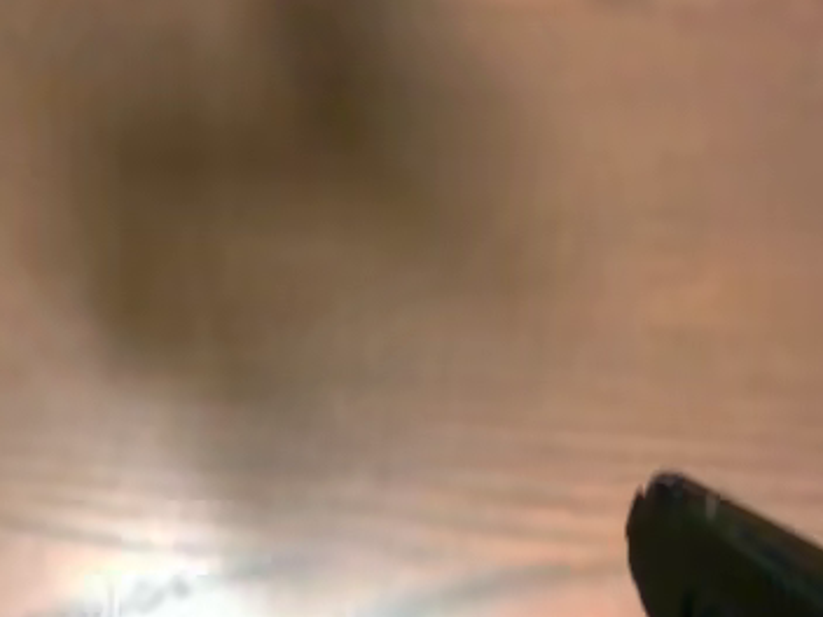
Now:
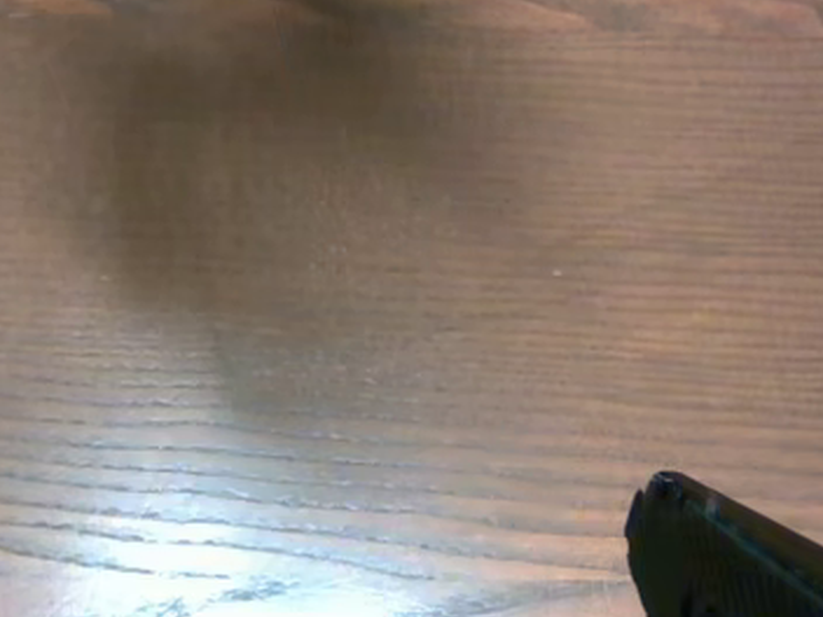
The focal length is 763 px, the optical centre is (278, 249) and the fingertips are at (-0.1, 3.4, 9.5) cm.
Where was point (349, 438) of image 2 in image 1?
[351, 412]
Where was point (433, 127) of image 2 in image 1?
[436, 98]
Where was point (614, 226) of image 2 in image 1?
[617, 196]
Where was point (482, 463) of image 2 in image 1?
[487, 437]
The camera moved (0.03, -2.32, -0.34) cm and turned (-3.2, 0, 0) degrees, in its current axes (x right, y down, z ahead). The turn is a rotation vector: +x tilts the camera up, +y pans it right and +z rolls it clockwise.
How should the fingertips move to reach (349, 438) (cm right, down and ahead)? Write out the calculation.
In image 1: (351, 412)
Lens distortion: small
Corrected for the turn = (351, 412) rotated by (3.2, 0, 0) degrees = (350, 368)
Parallax in y = 368 - 438 = -70 px
Pixels from centre = 368 - 249 = 119 px
Depth = (focal length * move down - pixels from centre * move ahead) / parallax = (763 * (-2.32) - 119 * (-0.34)) / (-70) = (-1770.16 - (-40.46)) / (-70) = -1729.7 / (-70) = 24.7 cm
Right of the camera = (x - centre x) * depth / focal length = (349 - 278) * 24.7 / 763 = 2.3 cm
Down from the camera = (y - centre y) * depth / focal length = (438 - 249) * 24.7 / 763 = 6.1 cm
Offset = (right, down, depth) - fingertips = (2.3, 6.1, 24.7) - (-0.1, 3.4, 9.5) = (2.4, 2.7, 15.2) cm
Between the fingers? no
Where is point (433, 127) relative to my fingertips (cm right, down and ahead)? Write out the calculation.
In image 1: (436, 98)
Lens distortion: small
Corrected for the turn = (436, 98) rotated by (3.2, 0, 0) degrees = (438, 53)
Parallax in y = 53 - 127 = -74 px
Pixels from centre = 53 - 249 = -196 px
Depth = (focal length * move down - pixels from centre * move ahead) / parallax = (763 * (-2.32) - (-196) * (-0.34)) / (-74) = (-1770.16 - 66.64) / (-74) = -1836.8 / (-74) = 24.8 cm
Right of the camera = (x - centre x) * depth / focal length = (433 - 278) * 24.8 / 763 = 5.0 cm
Down from the camera = (y - centre y) * depth / focal length = (127 - 249) * 24.8 / 763 = -4.0 cm
Offset = (right, down, depth) - fingertips = (5.0, -4.0, 24.8) - (-0.1, 3.4, 9.5) = (5.1, -7.4, 15.3) cm
Between the fingers? no
